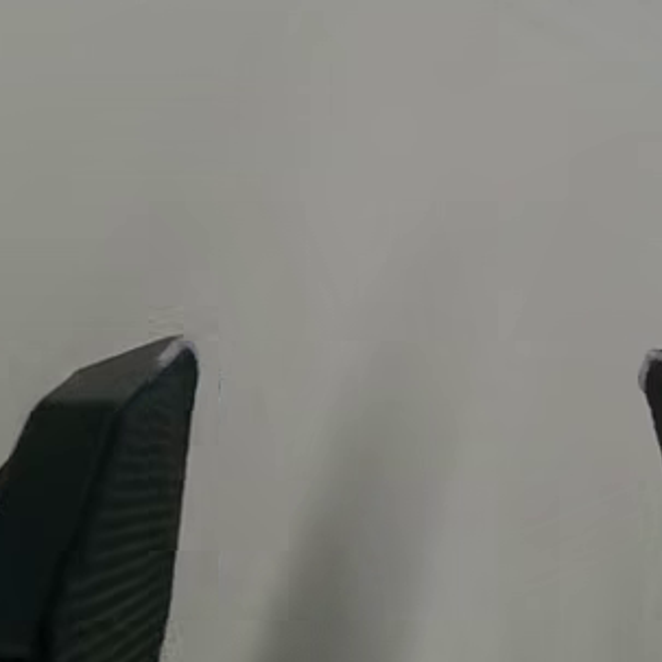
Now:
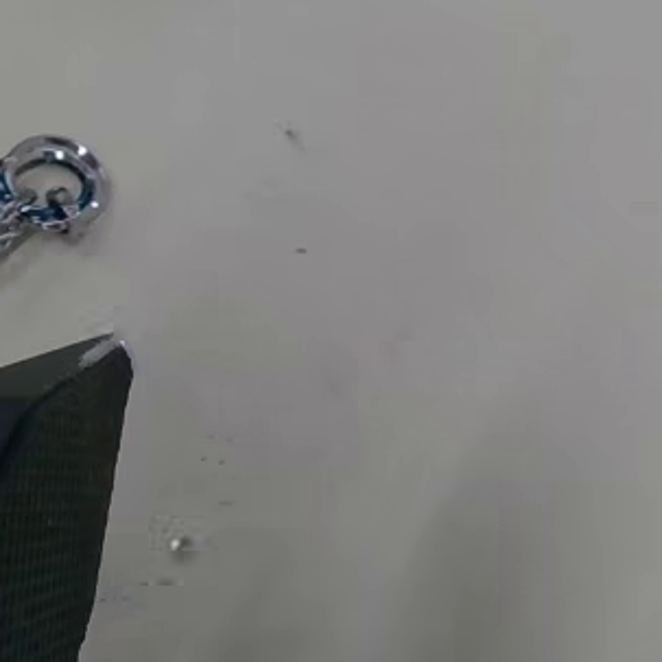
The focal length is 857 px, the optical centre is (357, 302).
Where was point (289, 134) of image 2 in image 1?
out of view
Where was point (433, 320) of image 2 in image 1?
out of view
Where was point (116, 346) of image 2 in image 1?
on the gripper
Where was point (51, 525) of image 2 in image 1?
on the gripper
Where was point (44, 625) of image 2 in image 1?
on the gripper
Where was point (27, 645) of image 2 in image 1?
on the gripper
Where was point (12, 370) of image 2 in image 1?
on the gripper
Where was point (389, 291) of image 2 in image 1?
out of view
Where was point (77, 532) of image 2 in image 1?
on the gripper
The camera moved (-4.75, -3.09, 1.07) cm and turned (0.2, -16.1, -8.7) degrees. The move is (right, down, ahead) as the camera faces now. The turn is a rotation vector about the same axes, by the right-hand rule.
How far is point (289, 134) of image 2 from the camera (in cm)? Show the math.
Match in image 1: out of view, so can't triangulate
Depth by eye ≈ 18.2 cm
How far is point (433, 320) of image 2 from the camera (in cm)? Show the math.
Match in image 1: out of view, so can't triangulate
Depth by eye ≈ 16.5 cm
